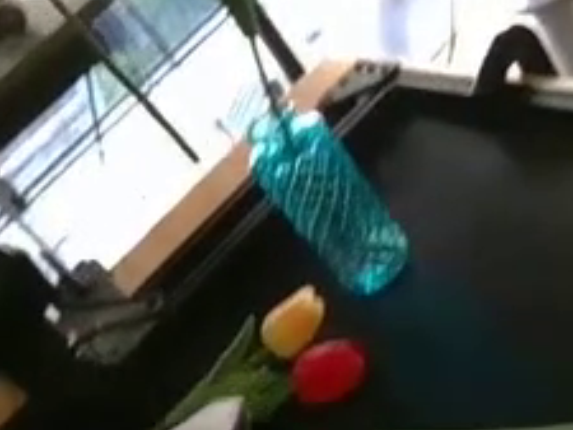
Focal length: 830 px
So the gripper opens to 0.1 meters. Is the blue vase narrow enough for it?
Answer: yes
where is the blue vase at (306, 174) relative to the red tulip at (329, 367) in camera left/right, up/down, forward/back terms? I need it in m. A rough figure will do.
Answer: 0.01 meters to the left, then 0.12 meters up, then 0.01 meters forward
